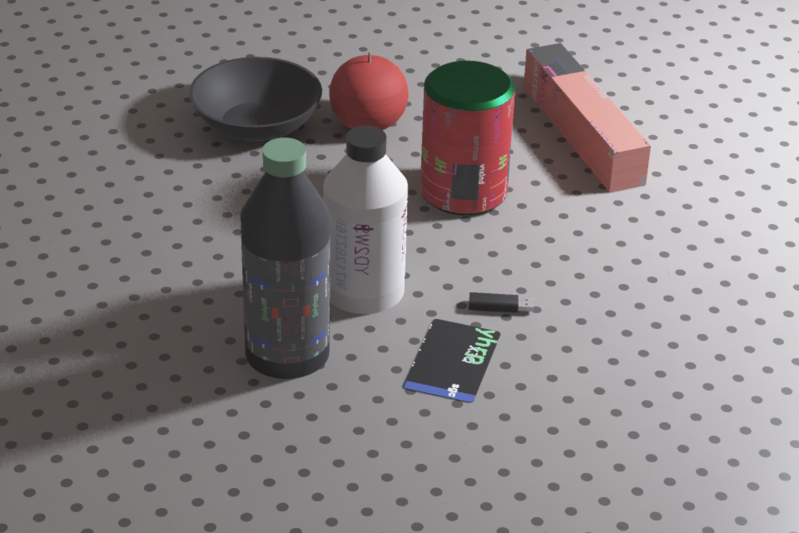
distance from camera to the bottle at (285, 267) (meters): 1.32
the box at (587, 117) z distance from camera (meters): 1.60
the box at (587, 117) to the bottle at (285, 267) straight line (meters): 0.39
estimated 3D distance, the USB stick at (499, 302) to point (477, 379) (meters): 0.08
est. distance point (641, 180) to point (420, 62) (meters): 0.27
